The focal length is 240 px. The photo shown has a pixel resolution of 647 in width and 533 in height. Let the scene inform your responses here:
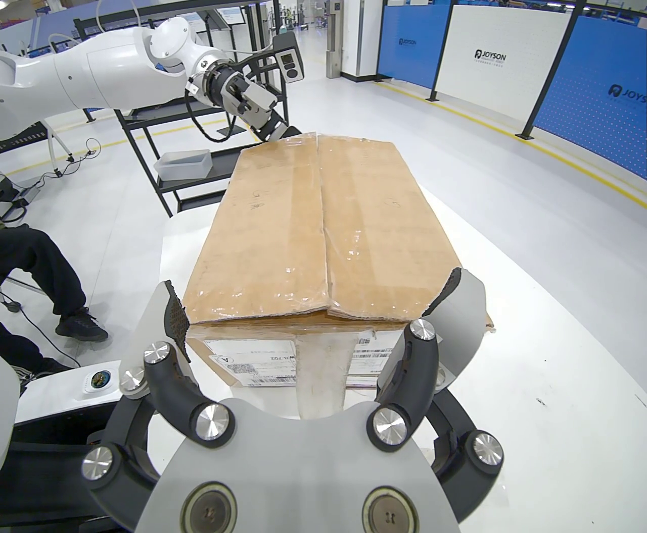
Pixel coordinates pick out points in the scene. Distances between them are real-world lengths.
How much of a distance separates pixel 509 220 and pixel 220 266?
6.233 feet

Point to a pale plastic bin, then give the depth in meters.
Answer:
(185, 163), 1.291 meters

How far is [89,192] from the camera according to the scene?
1966 millimetres

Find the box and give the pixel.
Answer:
(324, 227)

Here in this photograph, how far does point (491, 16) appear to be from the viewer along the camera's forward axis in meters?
2.14

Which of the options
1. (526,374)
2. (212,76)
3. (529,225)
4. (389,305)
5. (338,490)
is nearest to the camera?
(338,490)

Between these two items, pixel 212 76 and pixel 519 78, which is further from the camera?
pixel 519 78

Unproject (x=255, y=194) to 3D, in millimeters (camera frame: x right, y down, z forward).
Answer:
(-61, -74, 275)

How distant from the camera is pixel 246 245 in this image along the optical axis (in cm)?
22.0

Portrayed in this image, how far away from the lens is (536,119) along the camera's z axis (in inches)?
83.82

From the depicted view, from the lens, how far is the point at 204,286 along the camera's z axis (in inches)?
7.66

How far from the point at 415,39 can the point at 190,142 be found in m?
3.29

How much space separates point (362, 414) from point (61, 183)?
10.202 feet

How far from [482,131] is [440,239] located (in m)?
3.09

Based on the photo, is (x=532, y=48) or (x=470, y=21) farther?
(x=470, y=21)

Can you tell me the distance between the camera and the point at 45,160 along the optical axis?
96.78 inches

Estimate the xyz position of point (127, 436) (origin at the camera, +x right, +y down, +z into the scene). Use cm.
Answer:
(-5.2, 5.1, 6.7)

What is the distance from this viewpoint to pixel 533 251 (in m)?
1.31

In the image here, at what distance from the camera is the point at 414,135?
2.41 meters
